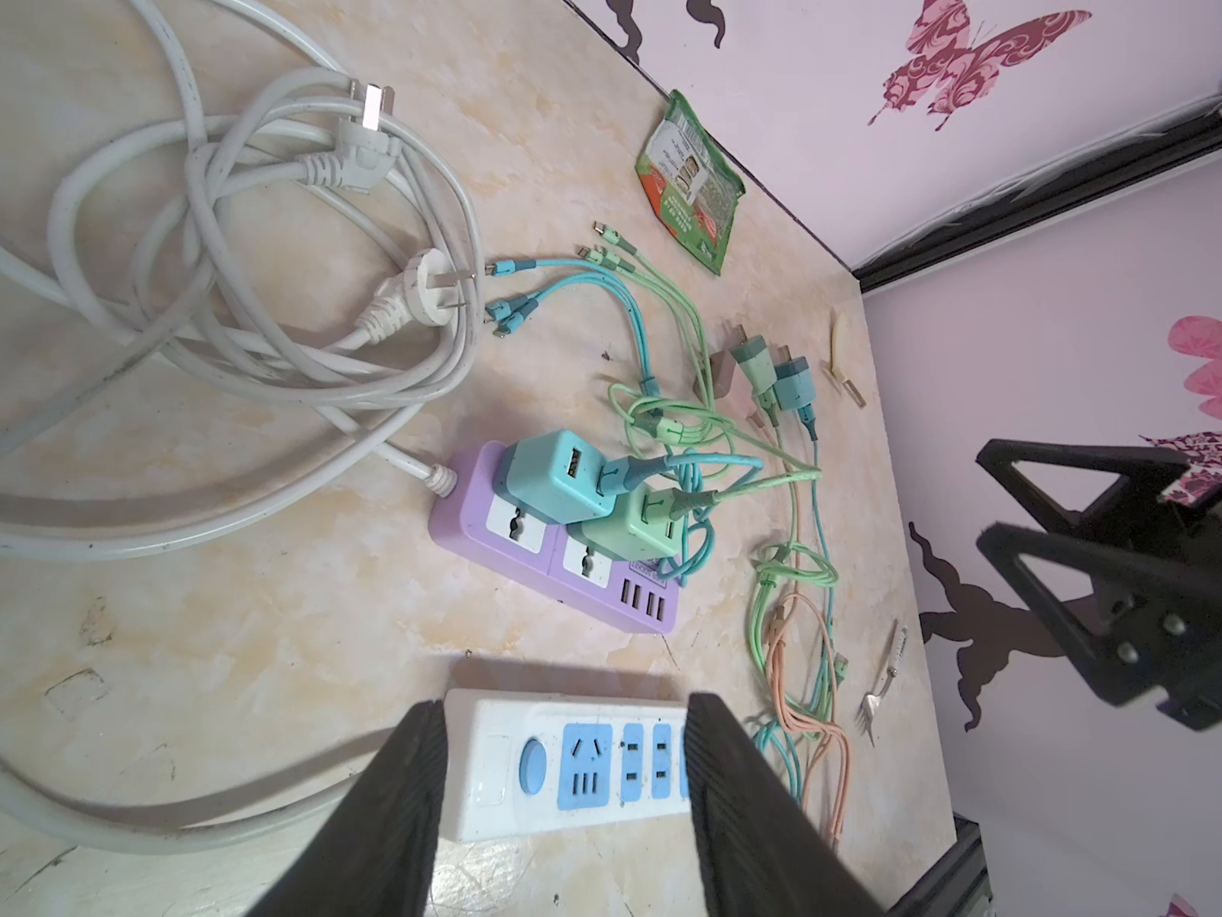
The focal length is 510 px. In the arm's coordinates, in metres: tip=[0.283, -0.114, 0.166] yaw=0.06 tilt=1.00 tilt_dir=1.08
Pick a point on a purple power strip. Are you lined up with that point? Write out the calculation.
Purple power strip: pixel (536, 555)
Spot straight below the gripper: (314, 676)
Gap right in the image ≈ 0.090 m
Gap up in the image ≈ 0.050 m
Image right, in the arm's axes = (cos(yaw), sin(yaw)) = (cos(0.06), sin(0.06)) = (0.998, 0.060)
Image up, in the arm's axes = (-sin(yaw), cos(yaw)) = (-0.060, 0.998)
Move = gap right * image right + gap up * image up = 0.090 * (0.998, 0.060) + 0.050 * (-0.060, 0.998) = (0.087, 0.055) m
Target = tip + move = (0.283, -0.114) + (0.087, 0.055) = (0.370, -0.059) m
Length of the move = sqrt(0.087^2 + 0.055^2) = 0.103 m
Lined up (within 0.02 m)? 0.103 >= 0.02, so no
